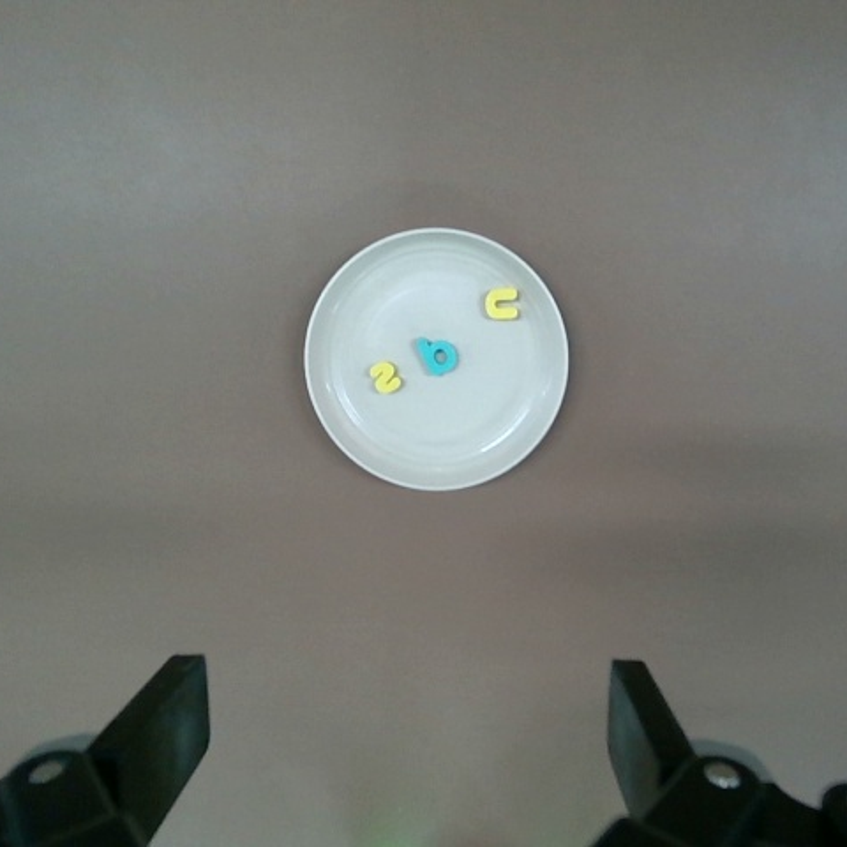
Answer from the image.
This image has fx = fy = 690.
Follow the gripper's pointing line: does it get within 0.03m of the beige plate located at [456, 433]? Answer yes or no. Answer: yes
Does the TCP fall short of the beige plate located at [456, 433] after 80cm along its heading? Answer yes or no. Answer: no
